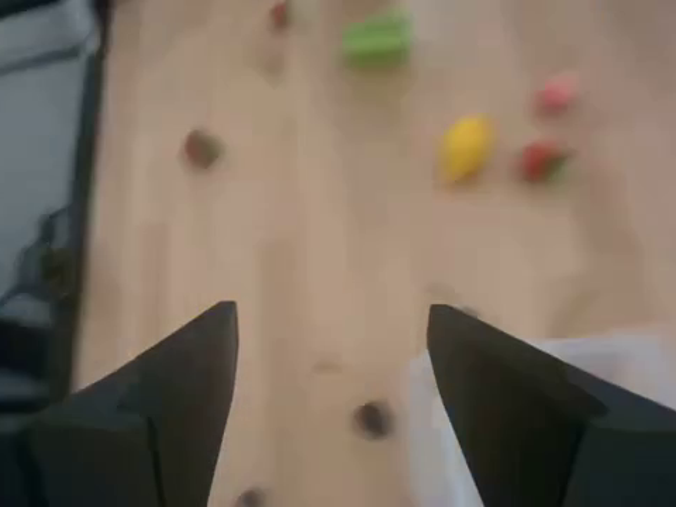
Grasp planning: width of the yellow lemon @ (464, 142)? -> About 42 mm.
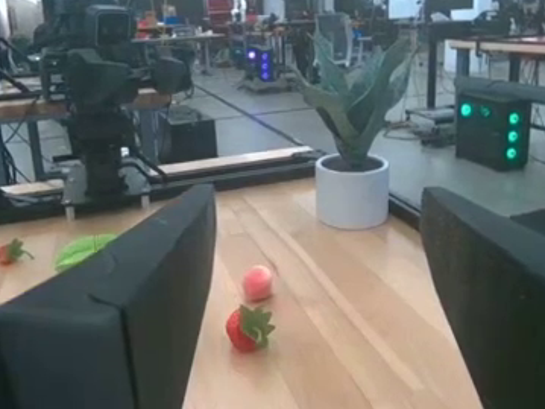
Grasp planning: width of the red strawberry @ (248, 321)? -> About 39 mm.
